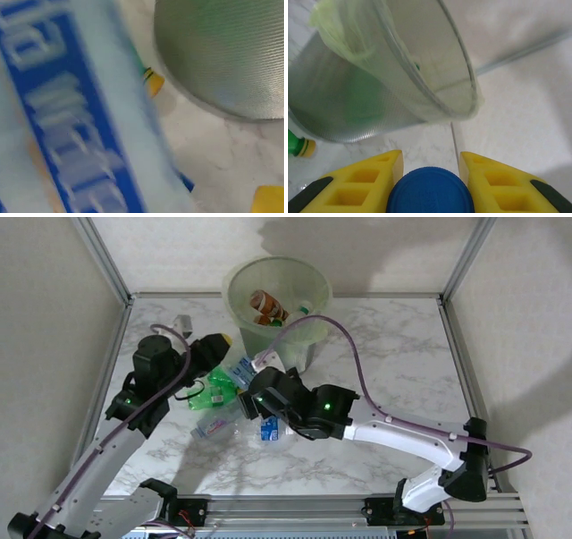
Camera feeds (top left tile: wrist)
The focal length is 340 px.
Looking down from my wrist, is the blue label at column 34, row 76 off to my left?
Yes
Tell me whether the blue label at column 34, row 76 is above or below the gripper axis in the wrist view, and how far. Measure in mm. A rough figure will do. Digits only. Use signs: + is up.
42
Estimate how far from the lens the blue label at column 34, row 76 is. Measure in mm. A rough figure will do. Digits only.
68
